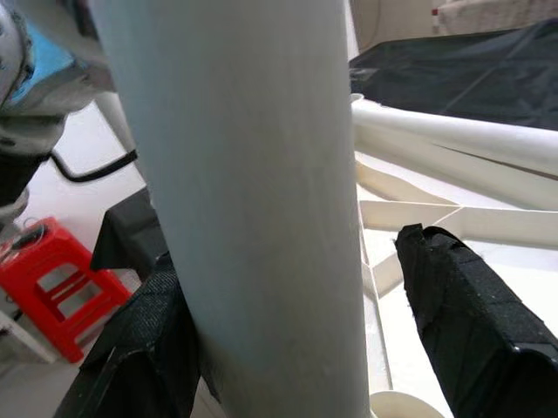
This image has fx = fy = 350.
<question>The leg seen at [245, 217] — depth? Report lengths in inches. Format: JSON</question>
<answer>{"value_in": 2.2}</answer>
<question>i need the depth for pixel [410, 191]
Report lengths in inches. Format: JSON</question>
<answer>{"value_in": 16.1}</answer>
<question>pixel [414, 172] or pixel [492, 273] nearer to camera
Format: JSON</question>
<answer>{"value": "pixel [492, 273]"}</answer>
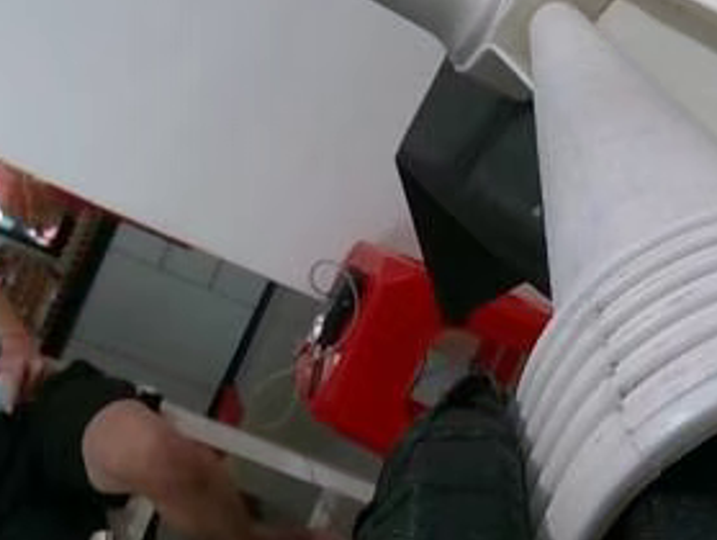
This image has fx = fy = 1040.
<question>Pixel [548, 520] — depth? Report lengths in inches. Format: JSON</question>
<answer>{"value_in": 2.7}</answer>
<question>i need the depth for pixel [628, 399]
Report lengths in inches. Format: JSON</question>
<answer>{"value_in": 2.6}</answer>
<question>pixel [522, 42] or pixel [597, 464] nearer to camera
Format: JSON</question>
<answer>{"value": "pixel [597, 464]"}</answer>
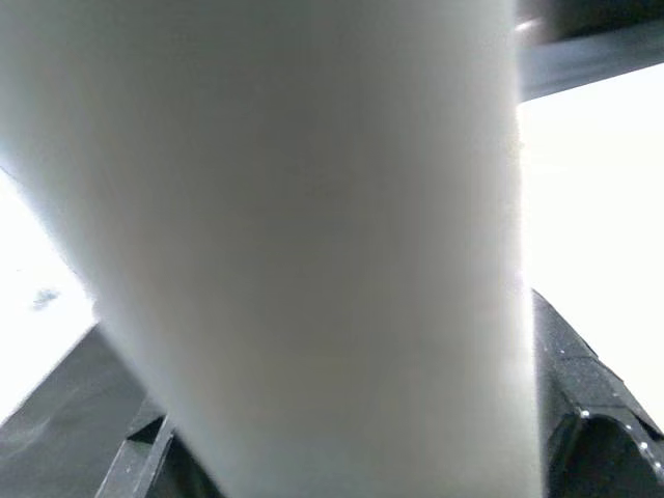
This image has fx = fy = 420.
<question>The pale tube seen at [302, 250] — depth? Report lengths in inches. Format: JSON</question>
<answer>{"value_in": 1.8}</answer>
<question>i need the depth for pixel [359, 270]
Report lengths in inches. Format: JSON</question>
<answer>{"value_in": 1.8}</answer>
